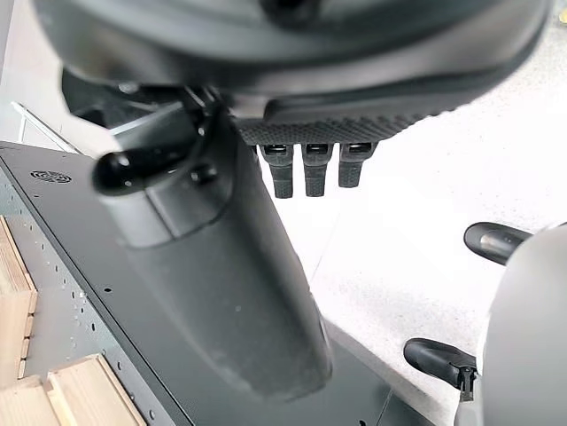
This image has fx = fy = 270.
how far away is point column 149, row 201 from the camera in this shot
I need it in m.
Seen from the camera, point column 149, row 201 lies at a depth of 0.053 m.

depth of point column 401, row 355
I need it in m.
From the viewpoint of this photo, point column 401, row 355 is 0.584 m away.

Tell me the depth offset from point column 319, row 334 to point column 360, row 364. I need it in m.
With point column 319, row 334 set to zero depth, point column 360, row 364 sits at 0.502 m.

